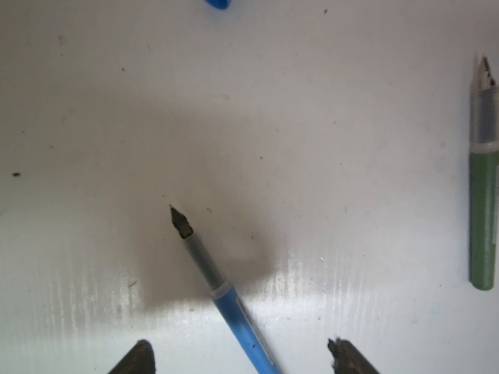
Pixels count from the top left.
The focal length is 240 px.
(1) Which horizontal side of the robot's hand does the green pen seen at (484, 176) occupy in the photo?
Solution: Right
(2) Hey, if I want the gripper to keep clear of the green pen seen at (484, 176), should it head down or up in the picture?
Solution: Down
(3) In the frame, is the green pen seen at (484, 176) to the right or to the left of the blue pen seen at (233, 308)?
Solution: Right
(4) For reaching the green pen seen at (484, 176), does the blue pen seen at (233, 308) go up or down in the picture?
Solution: Up
